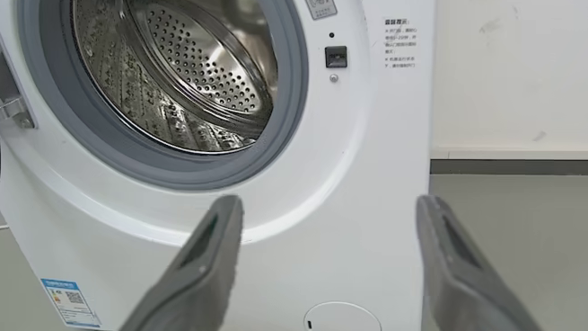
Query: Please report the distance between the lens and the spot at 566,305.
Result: 28.6 inches.
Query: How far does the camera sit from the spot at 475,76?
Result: 39.1 inches.
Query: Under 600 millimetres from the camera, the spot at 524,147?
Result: No.
